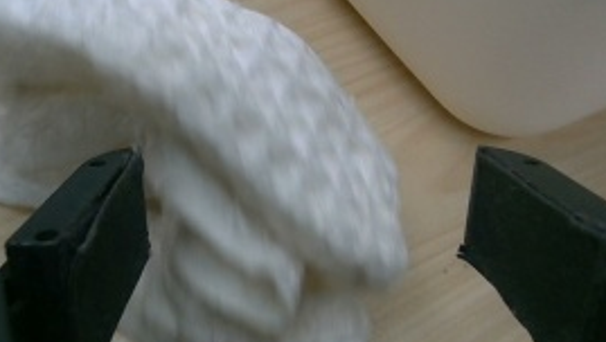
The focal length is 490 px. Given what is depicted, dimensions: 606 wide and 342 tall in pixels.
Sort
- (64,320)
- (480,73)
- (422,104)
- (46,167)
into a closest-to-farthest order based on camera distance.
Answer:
(64,320), (46,167), (480,73), (422,104)

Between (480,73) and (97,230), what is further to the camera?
(480,73)

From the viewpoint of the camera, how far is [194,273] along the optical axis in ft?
0.33

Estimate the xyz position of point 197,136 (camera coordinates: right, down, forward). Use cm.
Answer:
(-2.0, -0.7, 9.2)

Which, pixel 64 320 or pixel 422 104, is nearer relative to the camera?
pixel 64 320

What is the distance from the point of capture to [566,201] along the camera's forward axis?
3.12 inches

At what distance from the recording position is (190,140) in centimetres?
9.4

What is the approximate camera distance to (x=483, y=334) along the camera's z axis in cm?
16.2

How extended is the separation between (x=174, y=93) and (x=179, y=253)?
0.113 ft

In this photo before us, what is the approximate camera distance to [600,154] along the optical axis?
0.698 ft

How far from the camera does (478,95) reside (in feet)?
0.62

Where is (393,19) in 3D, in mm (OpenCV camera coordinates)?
(38, -65, 209)

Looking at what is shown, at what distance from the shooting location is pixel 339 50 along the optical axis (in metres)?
0.22

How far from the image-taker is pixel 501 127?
0.650ft

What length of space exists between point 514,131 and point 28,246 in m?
0.18

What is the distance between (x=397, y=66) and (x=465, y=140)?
46 millimetres

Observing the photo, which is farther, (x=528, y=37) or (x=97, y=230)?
(x=528, y=37)

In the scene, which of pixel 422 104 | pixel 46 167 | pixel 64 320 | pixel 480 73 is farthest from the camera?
pixel 422 104

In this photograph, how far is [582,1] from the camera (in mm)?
145

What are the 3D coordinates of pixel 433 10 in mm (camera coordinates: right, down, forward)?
(49, -61, 186)

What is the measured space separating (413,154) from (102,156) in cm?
13.6

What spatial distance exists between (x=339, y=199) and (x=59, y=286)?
0.05 meters
